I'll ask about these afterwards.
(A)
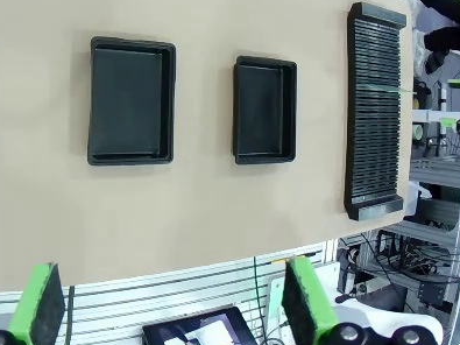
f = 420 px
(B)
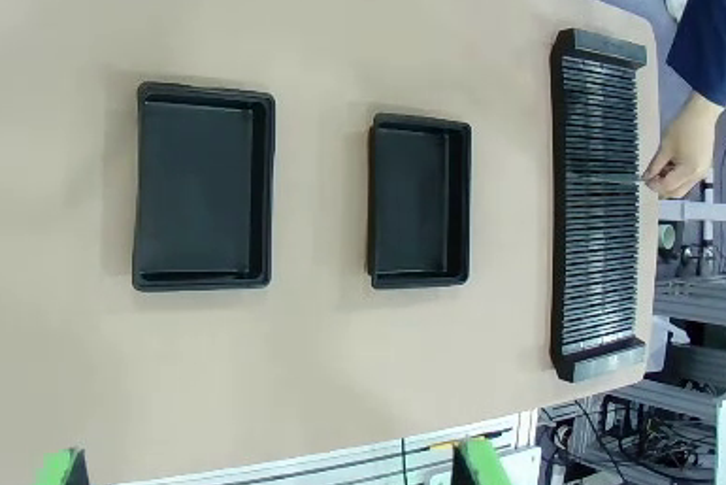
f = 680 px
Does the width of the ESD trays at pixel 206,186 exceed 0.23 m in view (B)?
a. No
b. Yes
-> a.
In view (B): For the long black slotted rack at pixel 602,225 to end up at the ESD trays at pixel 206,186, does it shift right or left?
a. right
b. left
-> b.
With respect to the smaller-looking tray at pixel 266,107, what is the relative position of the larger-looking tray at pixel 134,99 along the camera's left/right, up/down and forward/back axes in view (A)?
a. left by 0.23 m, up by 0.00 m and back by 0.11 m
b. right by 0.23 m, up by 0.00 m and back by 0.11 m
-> a.
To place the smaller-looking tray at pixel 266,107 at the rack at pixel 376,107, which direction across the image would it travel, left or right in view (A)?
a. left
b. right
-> b.
